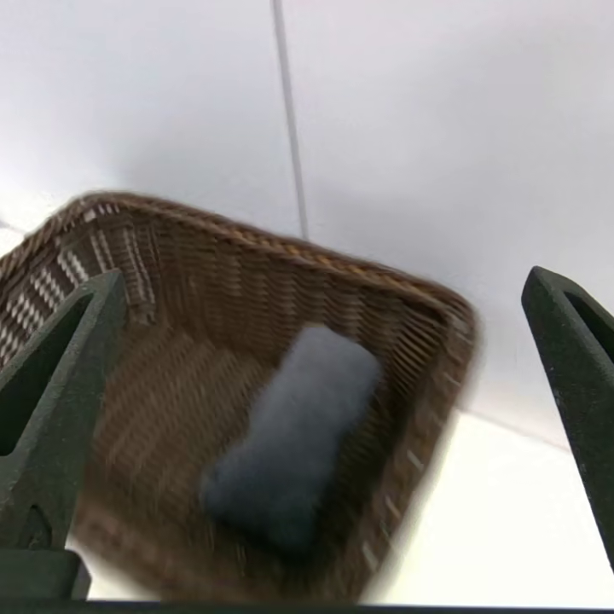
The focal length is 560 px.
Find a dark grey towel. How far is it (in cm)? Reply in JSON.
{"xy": [263, 484], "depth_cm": 29.4}
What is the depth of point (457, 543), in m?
0.32
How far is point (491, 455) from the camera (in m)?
0.35
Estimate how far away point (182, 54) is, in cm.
30.6
